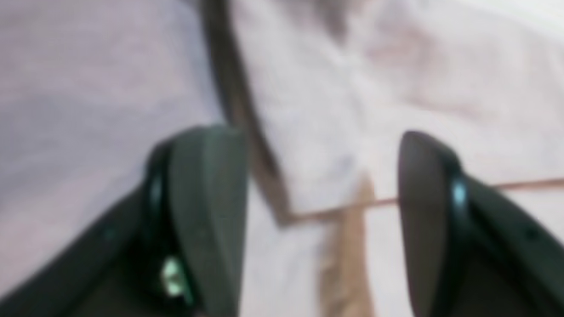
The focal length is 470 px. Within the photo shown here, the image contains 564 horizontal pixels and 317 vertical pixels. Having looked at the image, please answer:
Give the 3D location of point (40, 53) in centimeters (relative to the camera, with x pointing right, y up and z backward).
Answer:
(-5.2, 2.3, -10.9)

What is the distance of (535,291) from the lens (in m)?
0.063

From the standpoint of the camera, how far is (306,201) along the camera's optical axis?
128mm

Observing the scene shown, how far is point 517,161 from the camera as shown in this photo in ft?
0.505

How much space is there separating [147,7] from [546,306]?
10.3cm

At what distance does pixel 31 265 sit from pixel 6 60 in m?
0.046

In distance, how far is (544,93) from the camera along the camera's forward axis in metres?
0.154

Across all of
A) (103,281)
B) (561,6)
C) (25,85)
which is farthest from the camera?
(561,6)

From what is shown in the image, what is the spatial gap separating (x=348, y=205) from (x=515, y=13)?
0.082 meters

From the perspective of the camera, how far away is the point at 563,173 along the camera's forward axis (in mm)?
160

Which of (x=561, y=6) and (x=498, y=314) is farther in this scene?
(x=561, y=6)

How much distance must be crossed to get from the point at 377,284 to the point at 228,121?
2.66 inches

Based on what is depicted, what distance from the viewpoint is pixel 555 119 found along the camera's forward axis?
0.157 m

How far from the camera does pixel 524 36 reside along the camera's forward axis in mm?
148

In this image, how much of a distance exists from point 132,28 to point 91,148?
30 millimetres

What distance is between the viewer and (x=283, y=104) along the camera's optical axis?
0.410 ft

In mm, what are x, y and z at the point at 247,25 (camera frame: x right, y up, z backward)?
(-8, 33, -121)

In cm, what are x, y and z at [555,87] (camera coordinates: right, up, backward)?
(9.5, 2.4, -15.5)

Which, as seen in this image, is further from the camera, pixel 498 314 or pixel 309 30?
pixel 309 30

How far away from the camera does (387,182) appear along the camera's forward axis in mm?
137

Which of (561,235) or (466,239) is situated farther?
(561,235)

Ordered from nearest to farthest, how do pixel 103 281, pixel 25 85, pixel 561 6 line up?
pixel 103 281
pixel 25 85
pixel 561 6

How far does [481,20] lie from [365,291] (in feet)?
0.297
